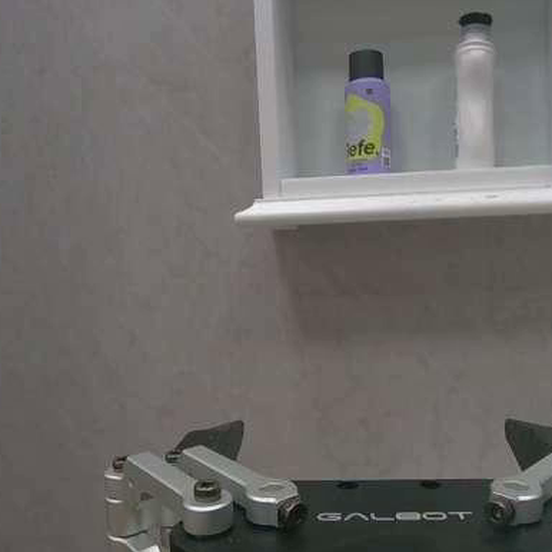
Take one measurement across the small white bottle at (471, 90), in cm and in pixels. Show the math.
Actual size: about 3.2 cm
Edge pixels: (456, 90), (492, 90)
Size in the image = 492 - 456 = 36 px
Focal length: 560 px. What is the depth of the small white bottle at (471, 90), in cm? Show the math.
Distance from the camera = focal length * actual size / size in the image = 560 * 3.2 / 36 = 49.8 cm
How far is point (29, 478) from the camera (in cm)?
67.4
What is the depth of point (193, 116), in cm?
61.2
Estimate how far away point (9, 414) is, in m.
0.669
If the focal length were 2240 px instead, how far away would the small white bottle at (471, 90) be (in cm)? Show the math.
Distance from the camera = focal length * actual size / size in the image = 2240 * 3.2 / 36 = 199.1 cm
